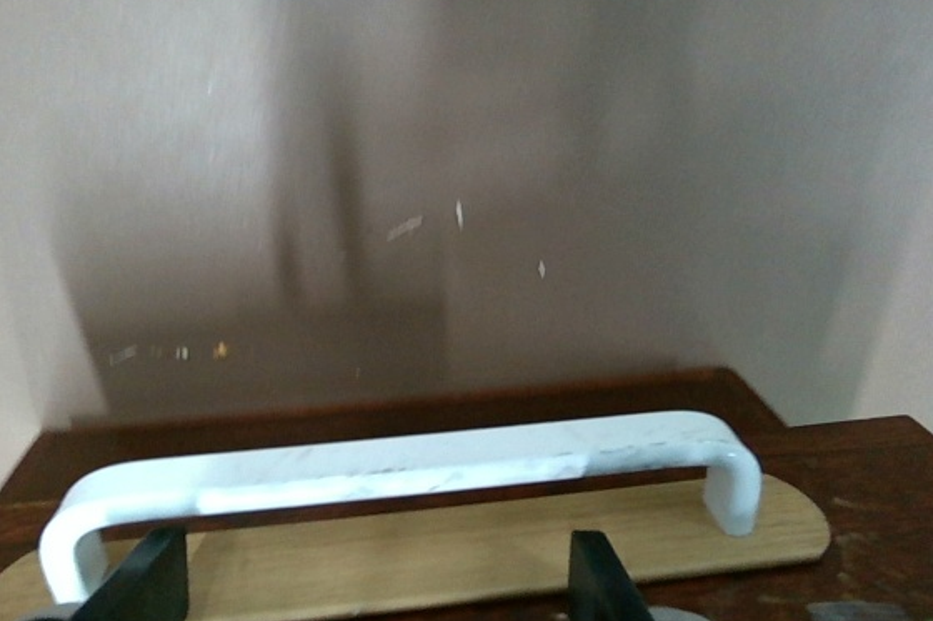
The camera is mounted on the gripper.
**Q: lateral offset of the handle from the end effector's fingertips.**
left 0.030 meters

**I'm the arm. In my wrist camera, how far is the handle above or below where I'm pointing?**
up 0.023 meters

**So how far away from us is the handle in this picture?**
0.145 meters

